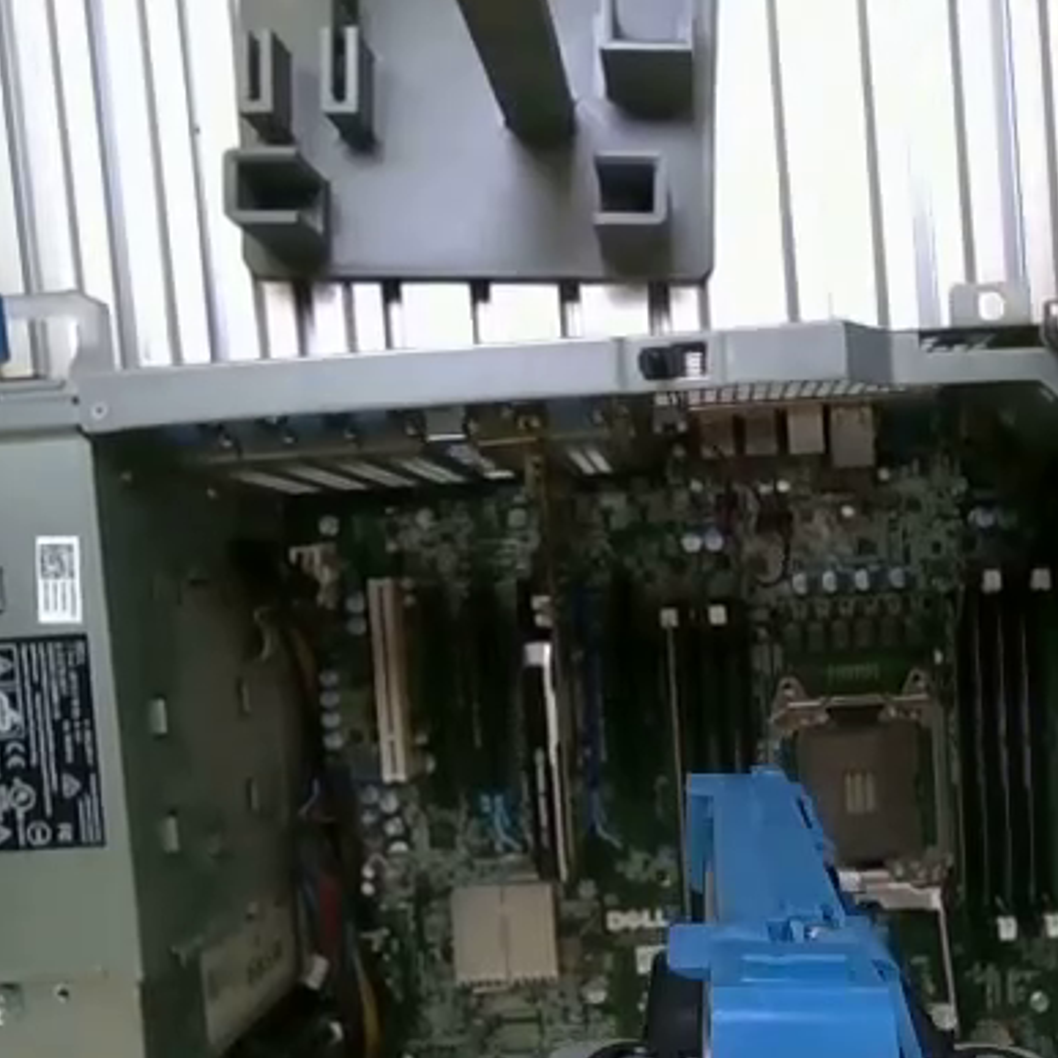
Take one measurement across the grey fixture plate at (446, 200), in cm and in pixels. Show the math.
Physical size ≈ 20.2 cm
Opposite edges: (244, 139), (712, 139)
Size in the image = 712 − 244 = 468 px
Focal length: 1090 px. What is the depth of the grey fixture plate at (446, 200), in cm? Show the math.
Depth = focal length × physical size / size in the image = 1090 × 20.2 / 468 = 47.0 cm
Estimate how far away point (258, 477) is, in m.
0.41
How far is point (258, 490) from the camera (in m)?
0.43
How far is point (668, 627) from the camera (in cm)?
45.3
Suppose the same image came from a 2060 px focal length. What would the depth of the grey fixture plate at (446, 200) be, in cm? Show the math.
Depth = focal length × physical size / size in the image = 2060 × 20.2 / 468 = 88.9 cm
